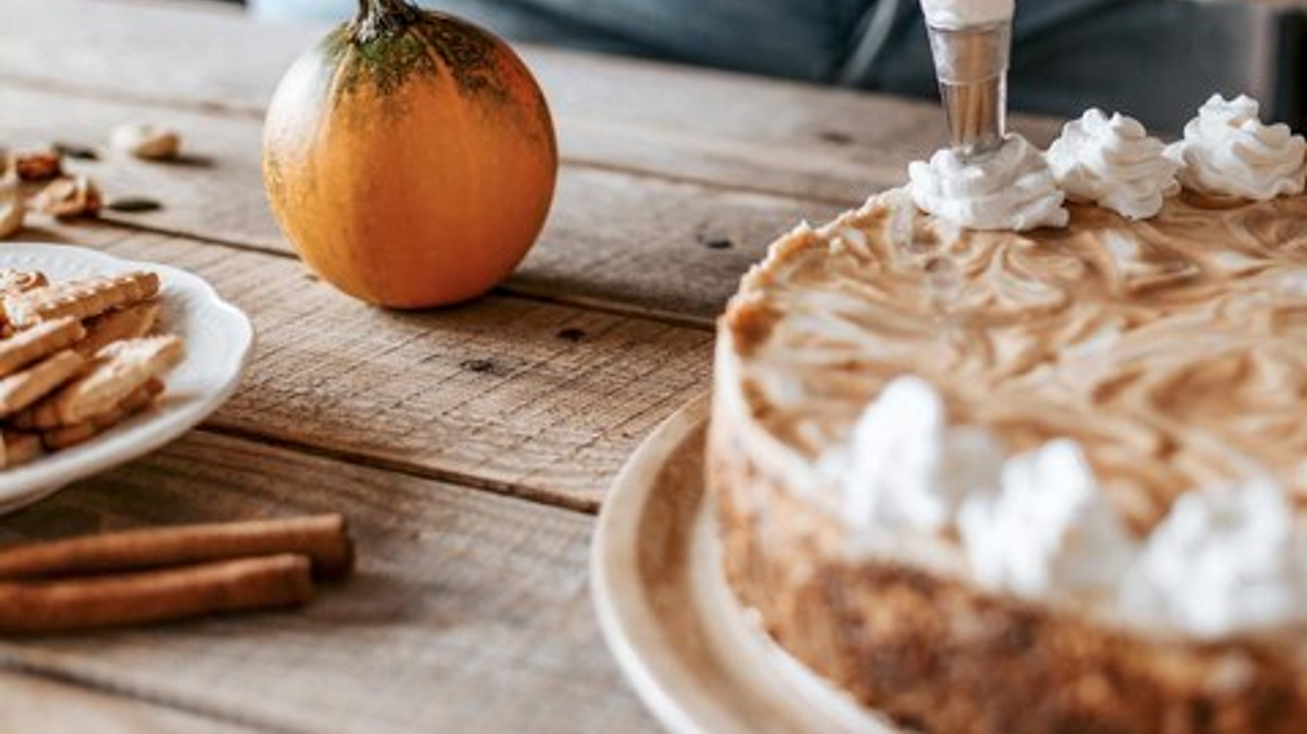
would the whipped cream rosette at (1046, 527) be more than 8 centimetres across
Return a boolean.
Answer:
False
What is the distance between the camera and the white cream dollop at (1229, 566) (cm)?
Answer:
From the viewpoint of this photo, the white cream dollop at (1229, 566) is 58.4 centimetres away.
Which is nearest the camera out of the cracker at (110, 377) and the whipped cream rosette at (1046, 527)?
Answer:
Measured from the camera, the closer of the cracker at (110, 377) and the whipped cream rosette at (1046, 527) is the whipped cream rosette.
